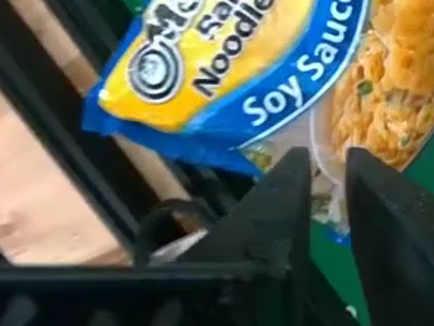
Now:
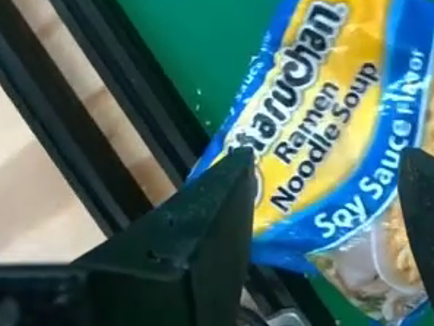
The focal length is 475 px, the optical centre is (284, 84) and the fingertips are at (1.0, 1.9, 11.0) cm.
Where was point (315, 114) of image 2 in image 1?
out of view
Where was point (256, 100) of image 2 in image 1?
out of view
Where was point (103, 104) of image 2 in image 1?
out of view
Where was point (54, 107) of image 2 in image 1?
out of view
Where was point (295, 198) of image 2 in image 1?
[220, 80]
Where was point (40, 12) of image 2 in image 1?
out of view
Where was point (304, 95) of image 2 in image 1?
out of view
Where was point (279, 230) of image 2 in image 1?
[203, 120]
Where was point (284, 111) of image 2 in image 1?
out of view
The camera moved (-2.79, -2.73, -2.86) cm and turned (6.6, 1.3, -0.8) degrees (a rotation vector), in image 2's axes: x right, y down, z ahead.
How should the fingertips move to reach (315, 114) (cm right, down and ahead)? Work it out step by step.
Match in image 1: out of view, so can't triangulate
Depth by eye ~ 18.3 cm
Right of the camera = (x - centre x) * depth / focal length = (315 - 284) * 18.3 / 475 = 1.2 cm
Down from the camera = (y - centre y) * depth / focal length = (114 - 84) * 18.3 / 475 = 1.2 cm
From the fingertips = (right, down, depth) - fingertips = (1.2, 1.2, 18.3) - (1.0, 1.9, 11.0) = (0.2, -0.7, 7.3) cm
Between the fingers? no
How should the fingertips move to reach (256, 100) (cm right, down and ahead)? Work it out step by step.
Match in image 1: out of view, so can't triangulate
Depth by eye ~ 19.4 cm
Right of the camera = (x - centre x) * depth / focal length = (256 - 284) * 19.4 / 475 = -1.1 cm
Down from the camera = (y - centre y) * depth / focal length = (100 - 84) * 19.4 / 475 = 0.7 cm
From the fingertips = (right, down, depth) - fingertips = (-1.1, 0.7, 19.4) - (1.0, 1.9, 11.0) = (-2.1, -1.2, 8.4) cm
Between the fingers? no
